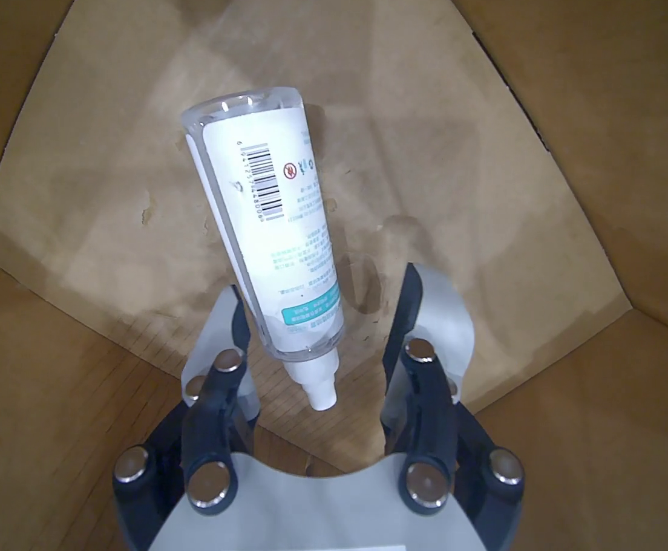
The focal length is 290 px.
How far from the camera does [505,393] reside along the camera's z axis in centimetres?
18.5

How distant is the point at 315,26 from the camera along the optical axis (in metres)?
0.101

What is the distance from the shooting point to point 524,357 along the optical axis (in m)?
0.174

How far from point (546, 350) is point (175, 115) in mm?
228

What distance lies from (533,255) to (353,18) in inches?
5.29

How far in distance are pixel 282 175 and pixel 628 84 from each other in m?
0.097

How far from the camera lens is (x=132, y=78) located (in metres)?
0.106

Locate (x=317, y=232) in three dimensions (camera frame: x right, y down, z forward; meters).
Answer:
(-0.006, -0.015, 0.107)

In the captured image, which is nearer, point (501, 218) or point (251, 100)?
point (251, 100)

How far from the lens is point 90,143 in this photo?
115 millimetres

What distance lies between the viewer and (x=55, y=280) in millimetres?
141

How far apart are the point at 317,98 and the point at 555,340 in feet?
0.607

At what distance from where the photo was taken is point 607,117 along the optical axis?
79 millimetres

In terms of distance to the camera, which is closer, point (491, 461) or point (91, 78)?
point (491, 461)

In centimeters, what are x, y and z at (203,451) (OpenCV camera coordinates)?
(-2.9, 3.9, 6.5)

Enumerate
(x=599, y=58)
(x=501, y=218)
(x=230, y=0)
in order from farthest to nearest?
(x=501, y=218) → (x=230, y=0) → (x=599, y=58)

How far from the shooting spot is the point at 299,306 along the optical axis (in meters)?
0.111
